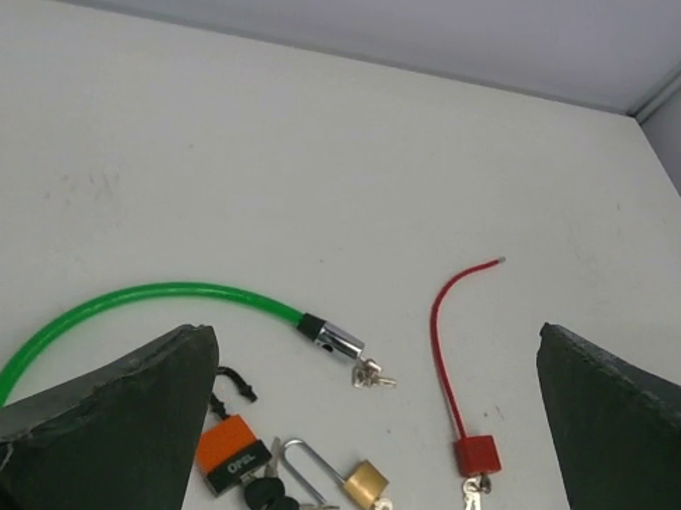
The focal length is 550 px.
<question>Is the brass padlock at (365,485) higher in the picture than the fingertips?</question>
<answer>No</answer>
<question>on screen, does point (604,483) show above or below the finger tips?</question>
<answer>Below</answer>
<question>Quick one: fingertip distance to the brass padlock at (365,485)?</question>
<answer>Approx. 30.6 cm</answer>
